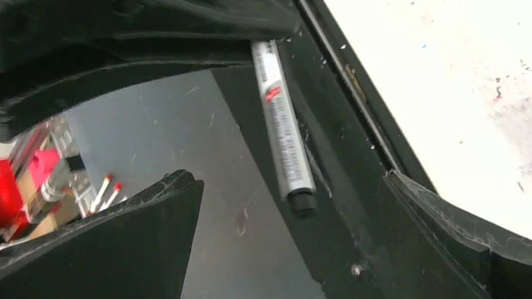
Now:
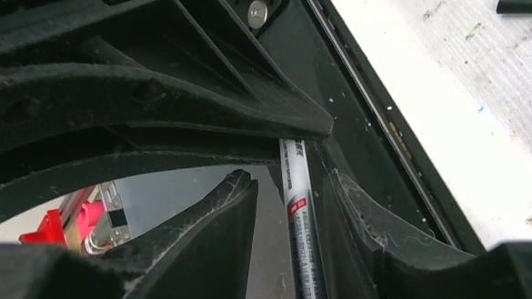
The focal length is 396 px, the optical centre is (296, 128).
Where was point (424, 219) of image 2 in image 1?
[372, 147]
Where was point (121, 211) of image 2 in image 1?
[78, 156]
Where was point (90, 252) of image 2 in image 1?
[47, 199]
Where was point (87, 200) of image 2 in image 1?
[40, 148]
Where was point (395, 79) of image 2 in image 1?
[348, 19]
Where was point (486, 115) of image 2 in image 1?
[429, 52]
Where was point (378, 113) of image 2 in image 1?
[333, 52]
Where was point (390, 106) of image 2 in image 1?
[344, 45]
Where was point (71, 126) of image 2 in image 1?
[71, 41]
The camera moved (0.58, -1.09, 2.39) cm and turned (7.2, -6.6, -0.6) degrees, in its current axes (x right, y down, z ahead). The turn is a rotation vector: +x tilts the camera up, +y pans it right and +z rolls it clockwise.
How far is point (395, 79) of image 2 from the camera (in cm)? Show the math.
Same point in image 1: (348, 19)
Lens distortion: small
Corrected for the turn = (348, 19) rotated by (-7.2, 6.6, 0.6) degrees = (394, 70)
Parallax in y = 70 - 79 = -9 px, too small to triangulate
Depth by eye ≈ 31.4 cm
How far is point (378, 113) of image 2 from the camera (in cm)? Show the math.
Same point in image 1: (333, 52)
Lens distortion: small
Corrected for the turn = (333, 52) rotated by (-7.2, 6.6, 0.6) degrees = (379, 102)
Parallax in y = 102 - 113 = -11 px
Pixels from centre = 102 - 128 = -26 px
Depth = (focal length × move down - pixels from centre × move ahead) / parallax = (396 × (-1.09) - (-26) × 2.39) / (-11) = (-431.64 - (-62.14)) / (-11) = -369.5 / (-11) = 33.6 cm
